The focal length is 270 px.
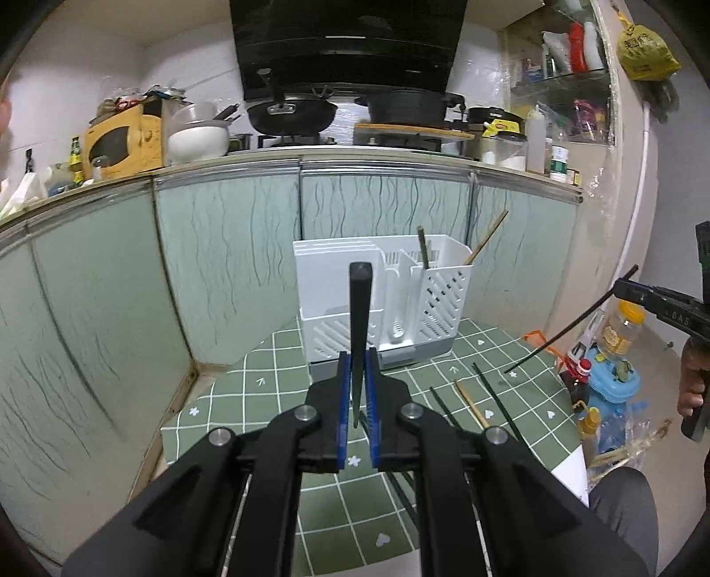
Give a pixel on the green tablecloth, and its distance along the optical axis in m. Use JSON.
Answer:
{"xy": [275, 386], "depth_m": 0.362}

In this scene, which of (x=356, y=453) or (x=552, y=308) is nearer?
(x=356, y=453)

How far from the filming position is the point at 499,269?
73.7 cm

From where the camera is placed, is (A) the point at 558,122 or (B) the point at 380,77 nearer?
(A) the point at 558,122

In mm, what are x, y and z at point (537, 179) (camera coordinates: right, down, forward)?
(535, -336, 617)

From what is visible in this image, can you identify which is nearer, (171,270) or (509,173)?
(509,173)

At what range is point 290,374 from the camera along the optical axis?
38.8cm

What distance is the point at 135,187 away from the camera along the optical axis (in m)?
0.513

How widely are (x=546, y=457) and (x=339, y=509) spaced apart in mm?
263

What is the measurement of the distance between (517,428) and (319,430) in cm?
34.6

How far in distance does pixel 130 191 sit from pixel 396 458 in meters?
0.803

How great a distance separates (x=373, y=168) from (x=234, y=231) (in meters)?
0.397

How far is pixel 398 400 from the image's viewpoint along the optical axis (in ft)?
0.280

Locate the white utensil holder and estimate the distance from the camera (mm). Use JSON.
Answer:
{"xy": [391, 302], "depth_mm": 356}

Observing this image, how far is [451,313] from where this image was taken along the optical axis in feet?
1.275

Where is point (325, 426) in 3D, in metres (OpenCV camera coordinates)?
(-0.009, 0.040, 0.076)

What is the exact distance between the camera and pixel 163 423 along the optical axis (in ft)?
2.081

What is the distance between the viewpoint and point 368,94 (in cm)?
78.6

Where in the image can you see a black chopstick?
(358,329)

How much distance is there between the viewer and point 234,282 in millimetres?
740
